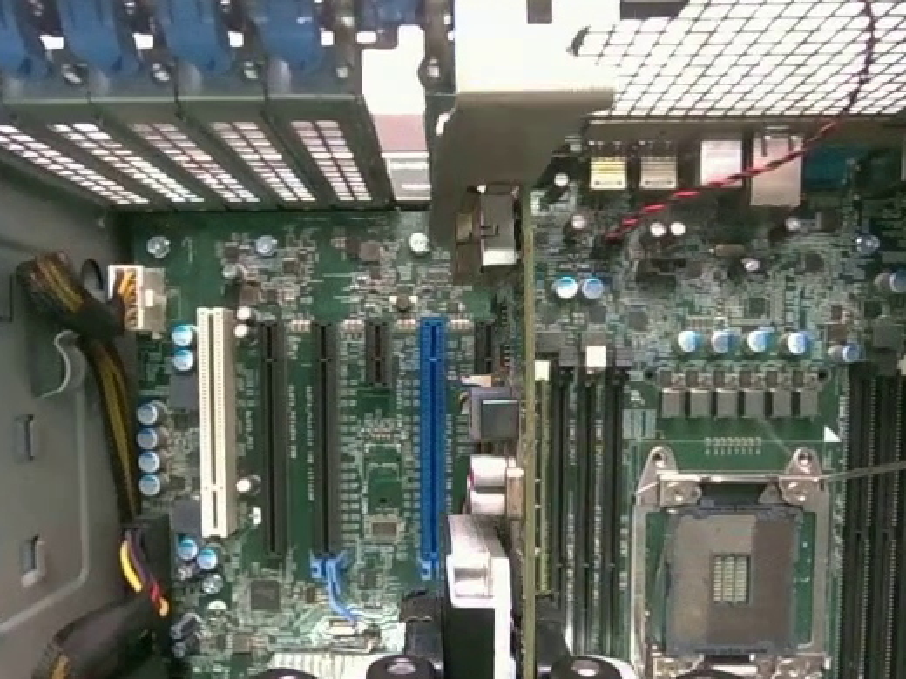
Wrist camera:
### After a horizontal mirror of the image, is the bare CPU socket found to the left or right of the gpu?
left

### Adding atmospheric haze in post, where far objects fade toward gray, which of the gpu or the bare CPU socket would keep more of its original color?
the gpu

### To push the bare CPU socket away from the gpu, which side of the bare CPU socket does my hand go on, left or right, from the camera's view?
left

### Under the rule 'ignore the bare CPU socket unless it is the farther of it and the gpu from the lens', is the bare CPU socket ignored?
no

